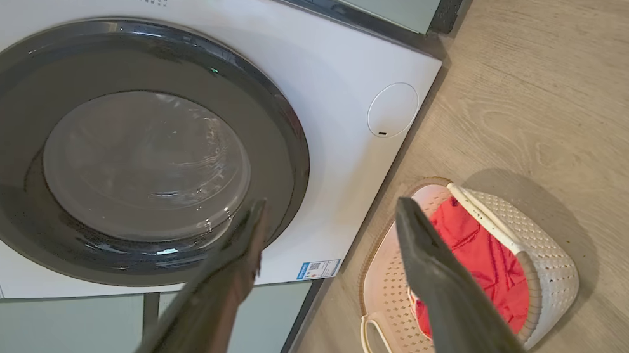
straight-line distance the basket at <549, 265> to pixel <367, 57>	0.38 m.
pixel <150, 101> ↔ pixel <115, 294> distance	0.42 m.
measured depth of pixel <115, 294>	0.64 m.
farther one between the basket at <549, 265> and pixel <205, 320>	The basket at <549, 265>.
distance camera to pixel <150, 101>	0.46 m.
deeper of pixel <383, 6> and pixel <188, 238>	Pixel <188, 238>.
